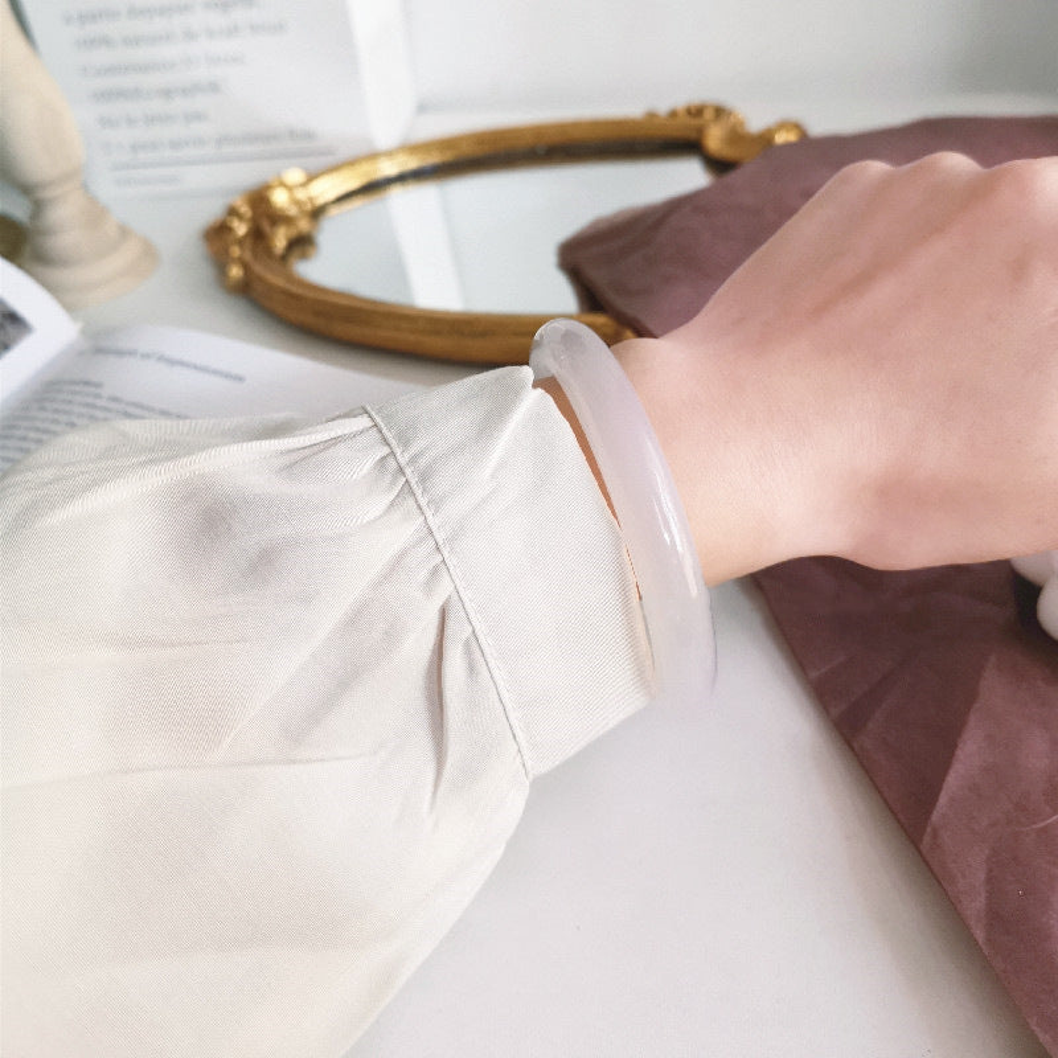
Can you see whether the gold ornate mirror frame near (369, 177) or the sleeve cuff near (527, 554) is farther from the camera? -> The gold ornate mirror frame
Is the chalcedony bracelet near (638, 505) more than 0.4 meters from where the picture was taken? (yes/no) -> No
